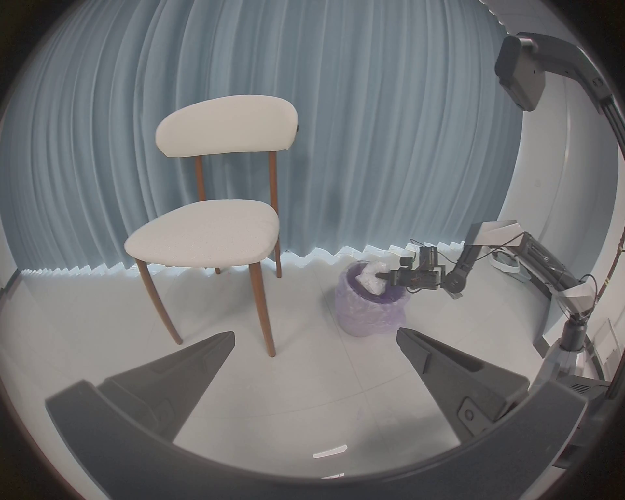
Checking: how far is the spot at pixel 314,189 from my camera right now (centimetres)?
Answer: 82.9 centimetres
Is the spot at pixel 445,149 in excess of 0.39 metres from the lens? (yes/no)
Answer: yes
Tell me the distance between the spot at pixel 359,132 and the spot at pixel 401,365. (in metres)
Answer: 1.014 metres
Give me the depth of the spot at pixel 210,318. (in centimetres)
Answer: 61.8 centimetres
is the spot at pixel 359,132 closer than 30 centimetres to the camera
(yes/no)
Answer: no
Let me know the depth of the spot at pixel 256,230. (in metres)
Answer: 0.371 metres
